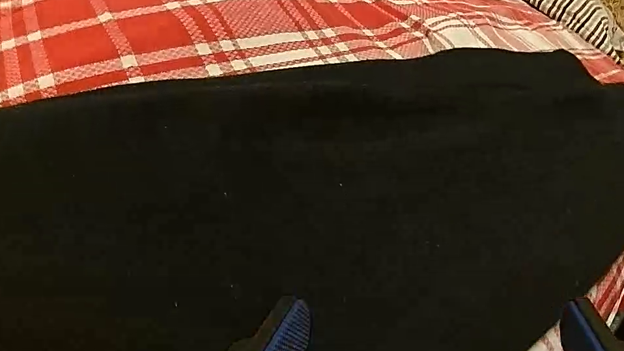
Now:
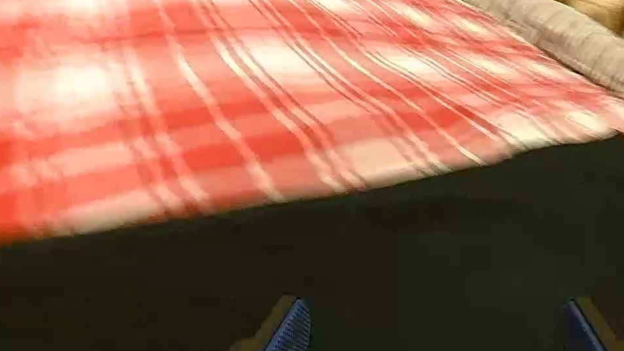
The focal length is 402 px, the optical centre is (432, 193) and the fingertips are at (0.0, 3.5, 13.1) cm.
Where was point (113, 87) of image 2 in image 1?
out of view
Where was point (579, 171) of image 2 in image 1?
[516, 80]
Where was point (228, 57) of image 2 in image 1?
out of view
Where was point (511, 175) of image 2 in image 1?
[430, 73]
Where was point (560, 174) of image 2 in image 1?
[493, 80]
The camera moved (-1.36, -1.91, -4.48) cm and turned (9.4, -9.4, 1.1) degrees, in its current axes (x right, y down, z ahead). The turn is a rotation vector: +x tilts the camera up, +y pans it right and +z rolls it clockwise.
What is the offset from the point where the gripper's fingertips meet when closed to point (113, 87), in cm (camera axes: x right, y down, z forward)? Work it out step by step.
Same point in image 1: out of view, so can't triangulate
Depth by eye ≈ 19.1 cm
Right of the camera ≈ -20.7 cm
Down from the camera ≈ -6.8 cm
Offset = (right, down, depth) − fingertips = (-20.7, -6.8, 19.1) − (0.0, 3.5, 13.1) = (-20.7, -10.3, 6.0) cm
Between the fingers? no
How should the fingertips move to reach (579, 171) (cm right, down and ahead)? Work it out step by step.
Same point in image 1: (516, 80)
Lens distortion: too large to triangulate
Depth by eye ≈ 34.1 cm
Right of the camera ≈ 13.1 cm
Down from the camera ≈ -1.9 cm
Offset = (right, down, depth) − fingertips = (13.1, -1.9, 34.1) − (0.0, 3.5, 13.1) = (13.1, -5.4, 21.0) cm
Between the fingers? no
